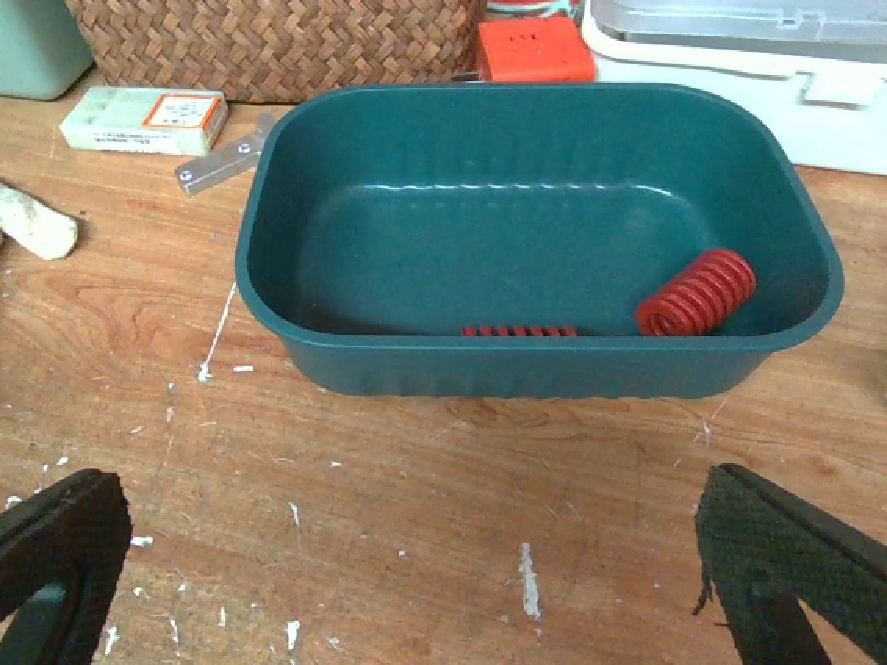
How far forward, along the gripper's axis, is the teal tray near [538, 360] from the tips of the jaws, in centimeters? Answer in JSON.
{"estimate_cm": 12.0}
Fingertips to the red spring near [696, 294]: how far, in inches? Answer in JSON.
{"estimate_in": 8.7}
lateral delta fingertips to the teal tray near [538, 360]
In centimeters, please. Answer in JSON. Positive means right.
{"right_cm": 4.6}
